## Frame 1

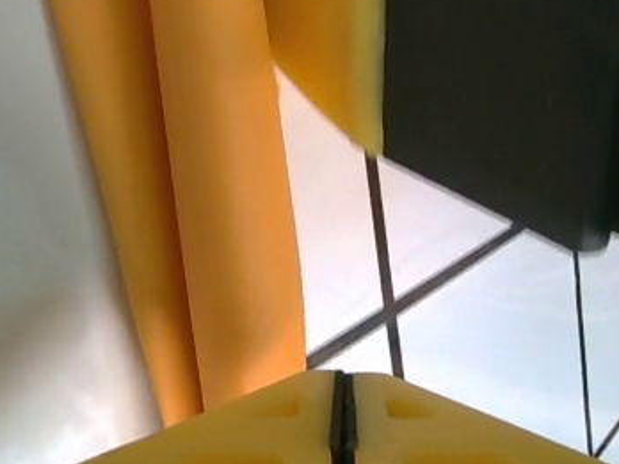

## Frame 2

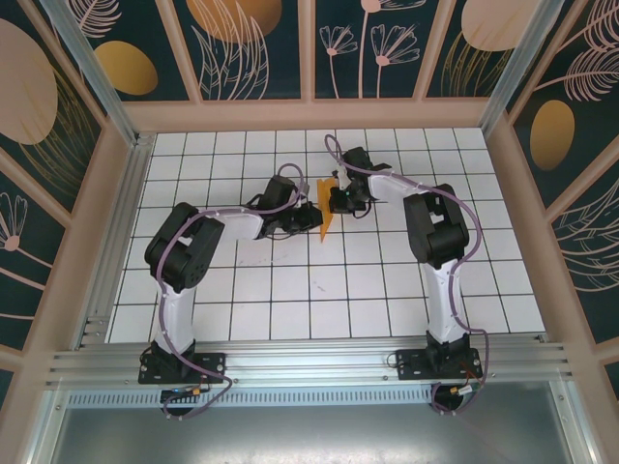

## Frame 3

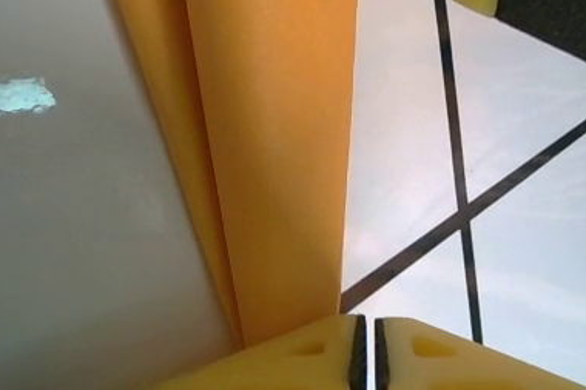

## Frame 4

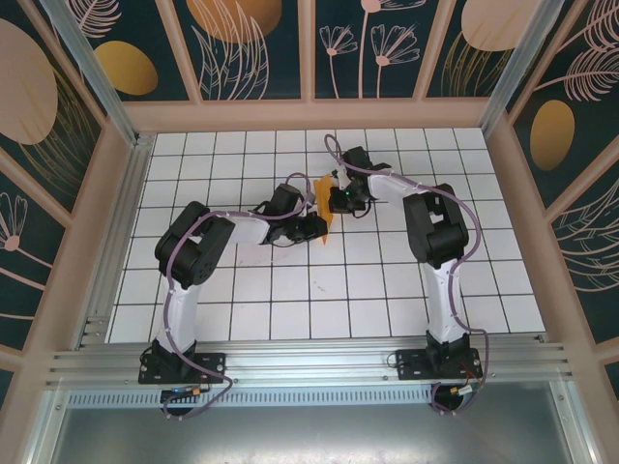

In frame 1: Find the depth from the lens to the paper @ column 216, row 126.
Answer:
About 10.4 cm from the camera.
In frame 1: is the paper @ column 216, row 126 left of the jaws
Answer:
Yes.
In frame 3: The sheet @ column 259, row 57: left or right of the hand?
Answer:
It's left for the sheet @ column 259, row 57.
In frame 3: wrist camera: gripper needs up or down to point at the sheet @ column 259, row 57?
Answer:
Should be up.
